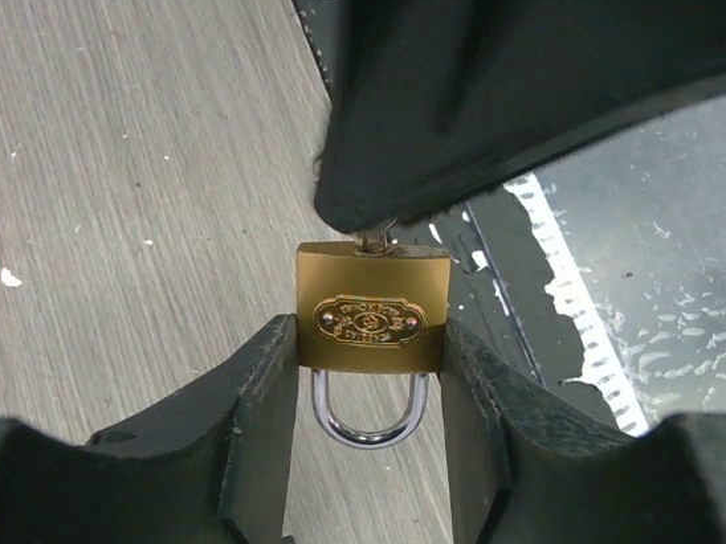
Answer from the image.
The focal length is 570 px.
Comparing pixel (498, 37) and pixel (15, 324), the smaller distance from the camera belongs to pixel (498, 37).
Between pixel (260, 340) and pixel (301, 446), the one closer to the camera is pixel (260, 340).
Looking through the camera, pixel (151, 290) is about 28.7 centimetres away.
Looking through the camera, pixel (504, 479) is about 6.8 centimetres away.
